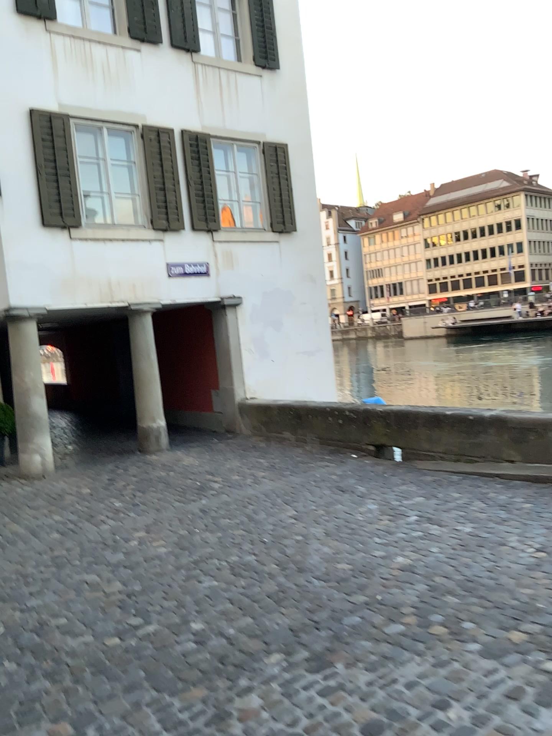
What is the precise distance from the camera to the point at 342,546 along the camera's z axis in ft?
14.1

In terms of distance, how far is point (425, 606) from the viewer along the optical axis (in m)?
3.27

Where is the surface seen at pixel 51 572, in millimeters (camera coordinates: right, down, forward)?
(-1573, 1497, 4309)

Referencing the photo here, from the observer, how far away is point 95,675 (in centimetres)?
285

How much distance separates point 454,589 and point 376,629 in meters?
0.65

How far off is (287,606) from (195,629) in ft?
1.73

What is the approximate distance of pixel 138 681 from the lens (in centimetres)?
277

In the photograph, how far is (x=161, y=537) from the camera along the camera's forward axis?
483cm

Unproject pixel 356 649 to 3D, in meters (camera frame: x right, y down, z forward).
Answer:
(0.39, 1.37, 2.88)

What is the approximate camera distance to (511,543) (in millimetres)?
4117

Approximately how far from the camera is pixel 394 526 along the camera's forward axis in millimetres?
4656

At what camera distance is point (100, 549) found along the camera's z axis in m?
4.72

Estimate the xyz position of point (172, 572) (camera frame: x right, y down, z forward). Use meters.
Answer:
(-0.69, 1.43, 4.10)

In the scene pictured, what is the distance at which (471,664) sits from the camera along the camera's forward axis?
2.67 m
